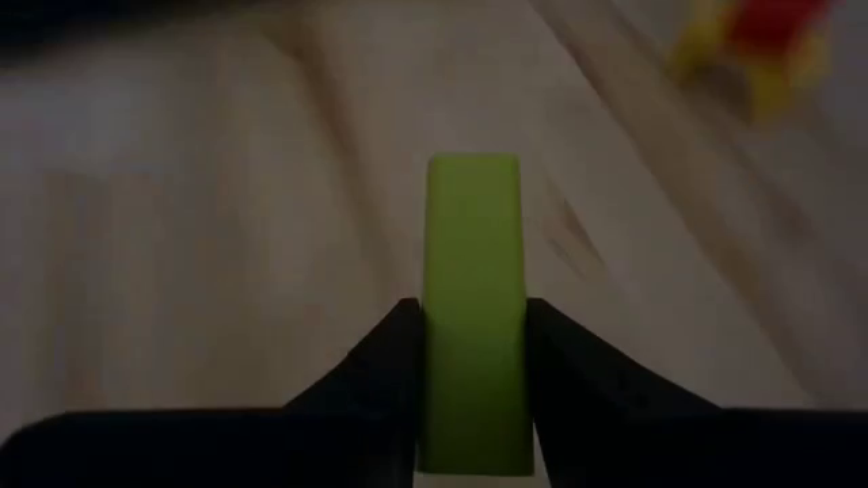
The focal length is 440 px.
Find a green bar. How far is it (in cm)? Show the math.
Location: (478, 433)
Endpoints: (426, 315), (524, 315)
Size in pixels = 524 − 426 = 98 px
Physical size ≈ 2.1 cm
Distance from the camera = focal length × physical size / size in pixels = 440 × 2.1 / 98 = 9.4 cm
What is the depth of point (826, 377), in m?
0.150
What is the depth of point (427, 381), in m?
0.090
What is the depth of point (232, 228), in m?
0.190
